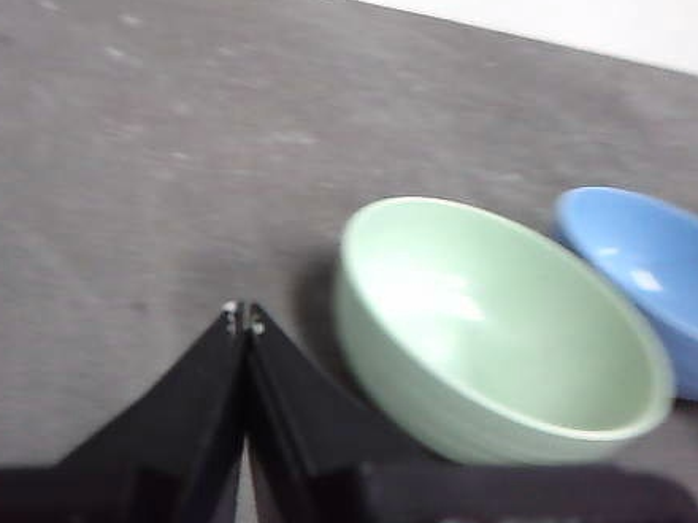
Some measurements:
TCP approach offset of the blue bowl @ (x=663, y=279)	27 cm.
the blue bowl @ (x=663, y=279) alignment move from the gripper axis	25 cm to the right and 13 cm down.
